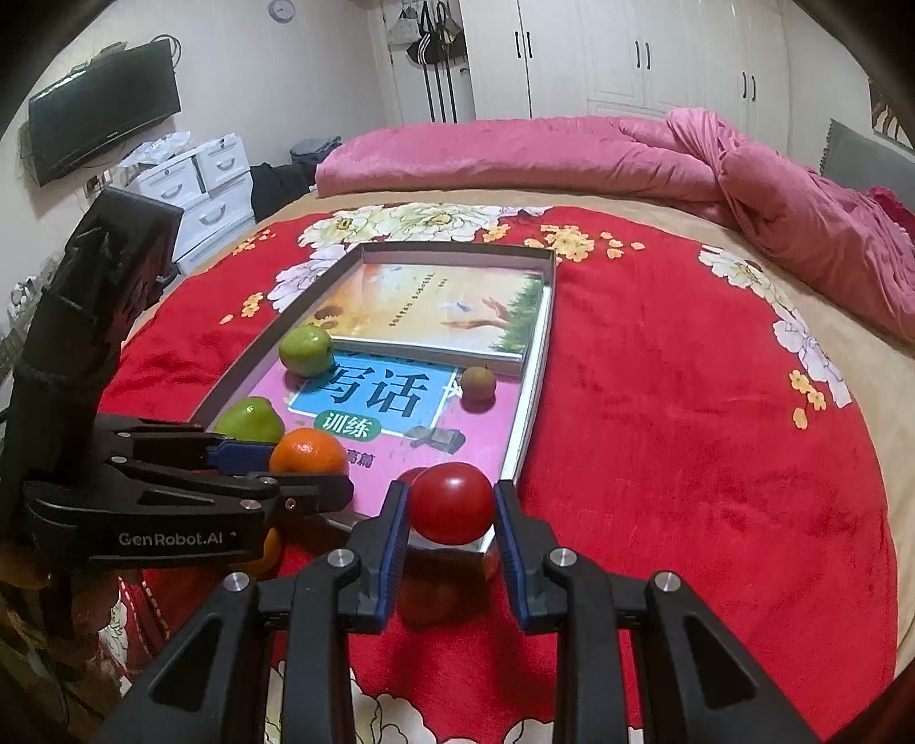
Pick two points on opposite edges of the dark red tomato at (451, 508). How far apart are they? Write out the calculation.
True span ≈ 2.8 cm
Opposite edges: (451, 462), (451, 545)
Span in the image = 545 − 462 = 83 px
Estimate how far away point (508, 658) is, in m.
0.124
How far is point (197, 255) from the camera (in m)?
1.048
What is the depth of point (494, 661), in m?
0.124
